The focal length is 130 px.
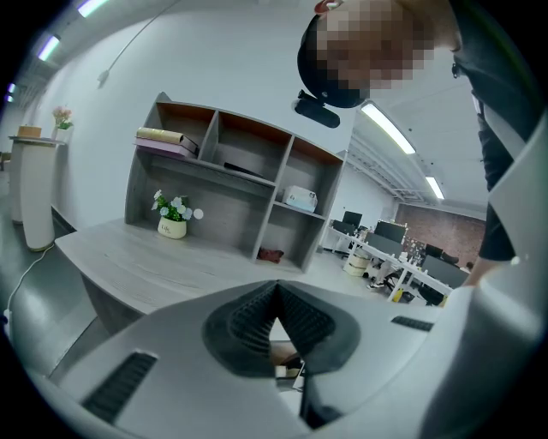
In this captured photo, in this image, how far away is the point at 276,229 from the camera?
621 mm

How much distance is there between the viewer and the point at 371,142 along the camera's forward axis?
6.946 ft

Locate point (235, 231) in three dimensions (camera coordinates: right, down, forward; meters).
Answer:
(-0.192, 0.053, 0.582)

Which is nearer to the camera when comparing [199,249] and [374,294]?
[199,249]

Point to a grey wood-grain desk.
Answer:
[128, 258]

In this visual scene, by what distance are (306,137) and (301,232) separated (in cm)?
47.6

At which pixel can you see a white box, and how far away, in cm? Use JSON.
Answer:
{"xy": [300, 198], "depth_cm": 52.3}

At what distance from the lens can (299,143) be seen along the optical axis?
47.9cm

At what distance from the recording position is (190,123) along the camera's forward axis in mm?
433

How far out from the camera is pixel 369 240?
2147 mm

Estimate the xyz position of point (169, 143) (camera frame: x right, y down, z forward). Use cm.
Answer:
(-36.2, -25.8, 32.2)

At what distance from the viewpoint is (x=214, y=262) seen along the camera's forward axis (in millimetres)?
420

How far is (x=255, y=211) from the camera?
581 millimetres

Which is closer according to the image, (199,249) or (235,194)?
(199,249)

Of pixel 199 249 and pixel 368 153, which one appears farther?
pixel 368 153

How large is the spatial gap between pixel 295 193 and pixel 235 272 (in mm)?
380

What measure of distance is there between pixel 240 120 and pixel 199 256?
531 mm

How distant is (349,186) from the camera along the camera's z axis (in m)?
3.378

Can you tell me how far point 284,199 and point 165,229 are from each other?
20.23 inches
